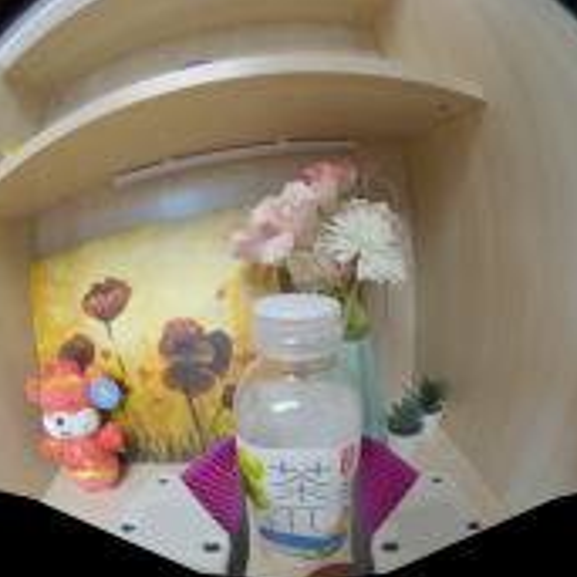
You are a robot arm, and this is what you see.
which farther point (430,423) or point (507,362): point (430,423)
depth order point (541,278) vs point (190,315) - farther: point (190,315)
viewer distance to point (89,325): 41.5 centimetres
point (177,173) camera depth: 45.3 centimetres
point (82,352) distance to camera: 41.2 centimetres
